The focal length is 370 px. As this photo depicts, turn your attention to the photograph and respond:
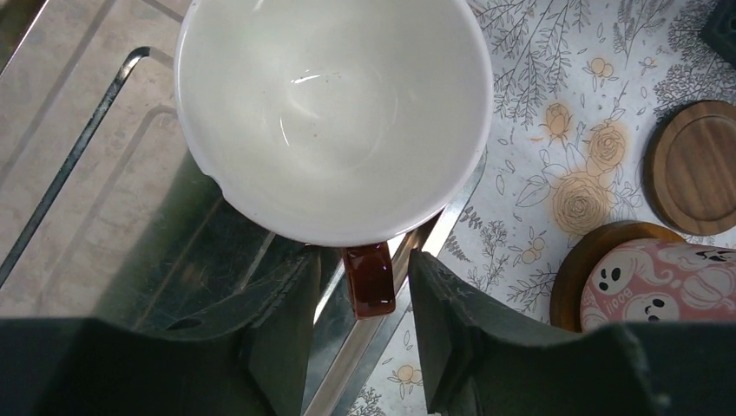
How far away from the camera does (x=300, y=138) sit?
16.0cm

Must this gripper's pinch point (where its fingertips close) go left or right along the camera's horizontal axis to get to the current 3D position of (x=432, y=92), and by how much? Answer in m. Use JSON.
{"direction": "right", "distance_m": 0.028}

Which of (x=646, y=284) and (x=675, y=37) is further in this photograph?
(x=675, y=37)

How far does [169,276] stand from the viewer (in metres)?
0.202

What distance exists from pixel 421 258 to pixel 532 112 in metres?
0.154

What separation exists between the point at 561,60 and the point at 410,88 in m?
0.132

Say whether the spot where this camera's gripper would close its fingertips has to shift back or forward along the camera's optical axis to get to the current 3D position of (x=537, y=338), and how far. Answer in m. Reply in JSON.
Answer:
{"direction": "back", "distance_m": 0.089}

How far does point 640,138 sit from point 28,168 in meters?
0.357

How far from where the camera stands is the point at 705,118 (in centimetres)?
24.1

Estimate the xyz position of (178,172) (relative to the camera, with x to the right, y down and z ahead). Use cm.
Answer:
(-10.3, -2.2, 20.0)

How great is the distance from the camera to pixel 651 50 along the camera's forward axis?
0.240 m

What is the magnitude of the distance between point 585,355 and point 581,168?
0.237 m

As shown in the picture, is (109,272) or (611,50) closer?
(109,272)

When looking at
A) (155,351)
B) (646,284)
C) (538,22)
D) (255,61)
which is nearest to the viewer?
(155,351)

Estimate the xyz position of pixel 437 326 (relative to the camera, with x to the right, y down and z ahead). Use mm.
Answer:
(15, 26, 84)

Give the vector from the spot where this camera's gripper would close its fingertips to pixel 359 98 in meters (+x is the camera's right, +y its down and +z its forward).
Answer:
(-0.002, -0.069, 0.015)

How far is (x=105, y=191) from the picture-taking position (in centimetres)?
19.5

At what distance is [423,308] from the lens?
10.3 cm

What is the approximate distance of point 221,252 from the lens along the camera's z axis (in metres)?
0.205

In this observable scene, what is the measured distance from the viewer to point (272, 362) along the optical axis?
0.072 meters

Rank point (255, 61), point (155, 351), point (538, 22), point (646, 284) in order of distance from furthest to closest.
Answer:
1. point (538, 22)
2. point (646, 284)
3. point (255, 61)
4. point (155, 351)

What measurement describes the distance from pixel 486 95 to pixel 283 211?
86mm

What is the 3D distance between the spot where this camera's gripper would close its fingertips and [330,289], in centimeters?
7.4

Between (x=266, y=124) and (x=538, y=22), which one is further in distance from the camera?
(x=538, y=22)

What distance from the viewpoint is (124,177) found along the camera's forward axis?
7.70 inches

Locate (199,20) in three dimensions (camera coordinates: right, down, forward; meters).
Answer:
(-0.057, -0.064, 0.123)

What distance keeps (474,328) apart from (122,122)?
0.206 meters
